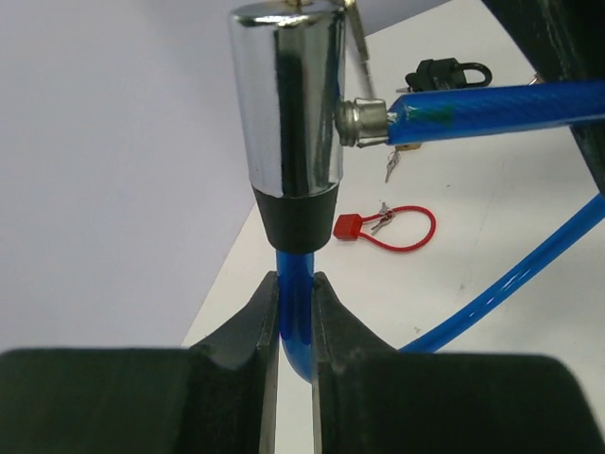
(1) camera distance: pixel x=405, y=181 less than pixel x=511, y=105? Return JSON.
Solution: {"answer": false}
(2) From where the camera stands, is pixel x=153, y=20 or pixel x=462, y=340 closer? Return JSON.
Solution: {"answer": "pixel x=462, y=340"}
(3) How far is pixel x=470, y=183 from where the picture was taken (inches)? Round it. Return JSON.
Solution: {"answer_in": 16}
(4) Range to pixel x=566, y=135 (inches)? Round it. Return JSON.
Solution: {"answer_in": 14}
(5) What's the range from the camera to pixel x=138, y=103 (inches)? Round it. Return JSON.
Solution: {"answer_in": 23}
